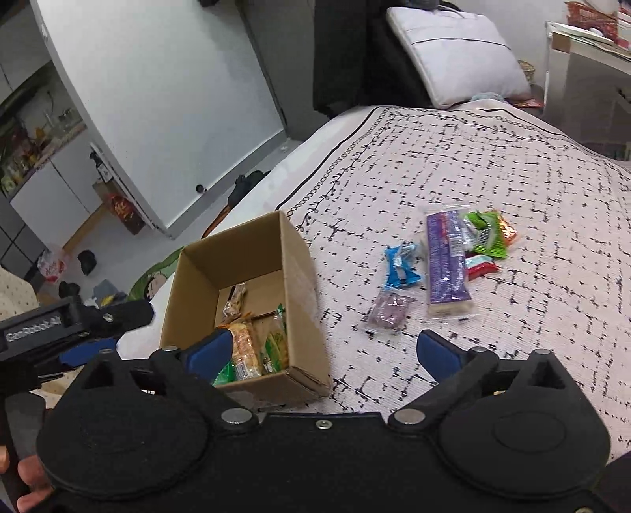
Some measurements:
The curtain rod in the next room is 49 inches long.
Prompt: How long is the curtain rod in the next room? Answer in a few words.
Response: 49 inches

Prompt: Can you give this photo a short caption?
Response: Snacks beside an open cardboard box

Prompt: How do the spot at (104, 155) and the bedspread located at (513, 158) compare, which is closer to the camera?
Response: The bedspread located at (513, 158).

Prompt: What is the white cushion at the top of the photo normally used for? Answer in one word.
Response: Resting

Prompt: How far away from the viewer does the blue packet located at (400, 266) sit, in centimeters?
Response: 31.5 centimetres.

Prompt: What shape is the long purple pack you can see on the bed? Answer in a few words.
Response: A long, narrow rectangle

